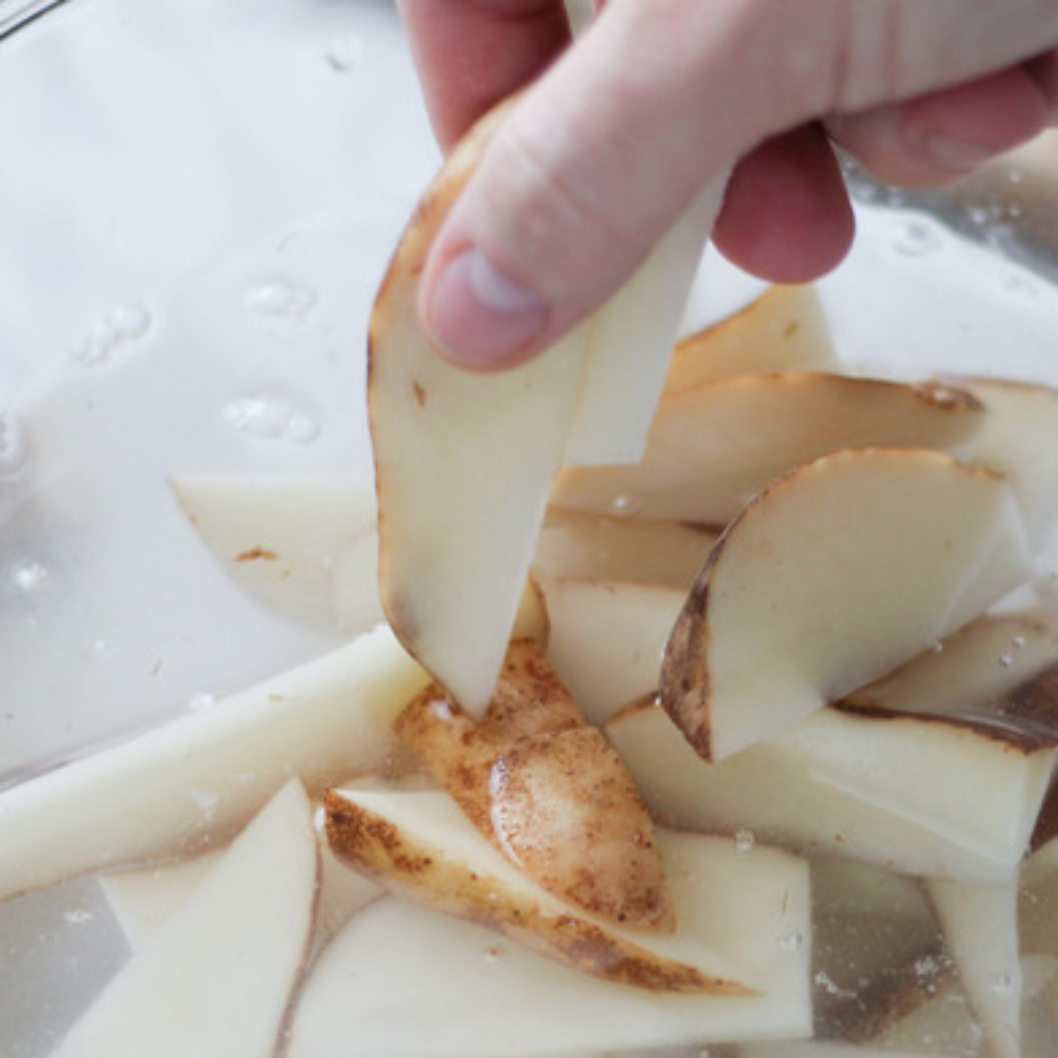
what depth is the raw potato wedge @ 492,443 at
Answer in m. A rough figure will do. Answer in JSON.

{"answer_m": 0.39}

